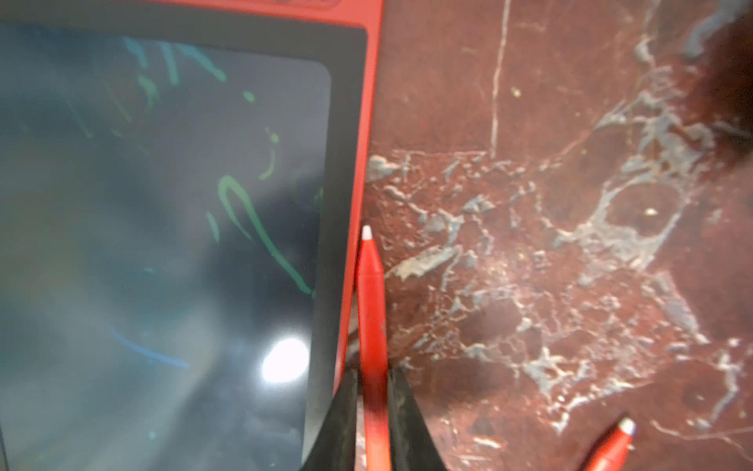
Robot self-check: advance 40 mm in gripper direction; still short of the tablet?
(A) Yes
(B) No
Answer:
(B)
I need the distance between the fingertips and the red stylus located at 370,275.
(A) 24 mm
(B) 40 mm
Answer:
(B)
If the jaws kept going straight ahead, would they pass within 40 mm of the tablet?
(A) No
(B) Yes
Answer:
(A)
